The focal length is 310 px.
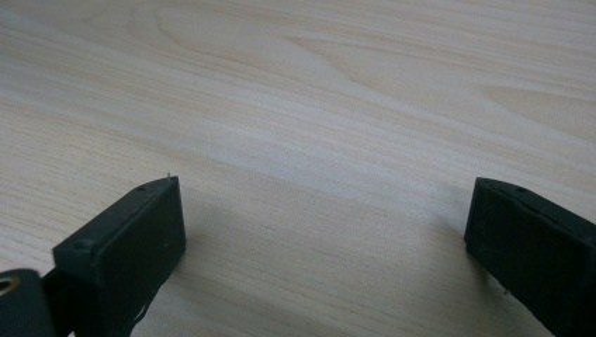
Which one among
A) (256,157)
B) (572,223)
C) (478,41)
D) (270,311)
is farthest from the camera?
(478,41)

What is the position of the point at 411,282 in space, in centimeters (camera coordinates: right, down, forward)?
(3.5, 3.5, 9.3)

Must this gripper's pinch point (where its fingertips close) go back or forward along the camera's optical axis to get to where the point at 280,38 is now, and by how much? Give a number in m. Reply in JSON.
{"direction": "forward", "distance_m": 0.031}

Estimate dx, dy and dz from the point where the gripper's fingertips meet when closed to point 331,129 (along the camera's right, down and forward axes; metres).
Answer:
(0.004, -0.021, 0.007)

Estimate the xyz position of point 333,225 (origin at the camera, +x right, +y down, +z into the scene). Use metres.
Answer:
(0.012, 0.019, 0.102)

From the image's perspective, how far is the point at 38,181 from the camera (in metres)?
0.109

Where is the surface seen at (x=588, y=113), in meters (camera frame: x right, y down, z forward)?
(0.117, -0.022, 0.123)

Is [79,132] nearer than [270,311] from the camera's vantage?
No

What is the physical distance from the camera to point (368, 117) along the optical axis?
12.2 centimetres

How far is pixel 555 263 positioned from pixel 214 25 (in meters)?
0.154

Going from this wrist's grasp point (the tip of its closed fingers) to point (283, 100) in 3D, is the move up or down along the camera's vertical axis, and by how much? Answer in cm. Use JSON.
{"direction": "up", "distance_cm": 3.5}

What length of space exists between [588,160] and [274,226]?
0.118m

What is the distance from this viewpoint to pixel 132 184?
10.9 cm

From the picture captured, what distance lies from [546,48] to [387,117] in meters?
0.088

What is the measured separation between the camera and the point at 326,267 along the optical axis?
9.5 centimetres

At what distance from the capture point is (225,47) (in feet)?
0.461

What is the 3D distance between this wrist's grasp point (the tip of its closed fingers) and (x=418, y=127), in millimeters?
45

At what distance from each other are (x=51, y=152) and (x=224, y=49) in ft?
0.265

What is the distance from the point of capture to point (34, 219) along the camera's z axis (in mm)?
103

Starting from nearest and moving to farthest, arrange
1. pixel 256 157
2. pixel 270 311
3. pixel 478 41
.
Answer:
1. pixel 270 311
2. pixel 256 157
3. pixel 478 41

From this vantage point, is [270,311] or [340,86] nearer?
[270,311]

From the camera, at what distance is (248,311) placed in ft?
0.294

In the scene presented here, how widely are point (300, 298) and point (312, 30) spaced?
11.9 centimetres

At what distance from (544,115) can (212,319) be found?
14.4 cm

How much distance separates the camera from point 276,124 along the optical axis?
121 millimetres

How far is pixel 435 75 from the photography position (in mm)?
132

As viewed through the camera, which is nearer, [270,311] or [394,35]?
[270,311]
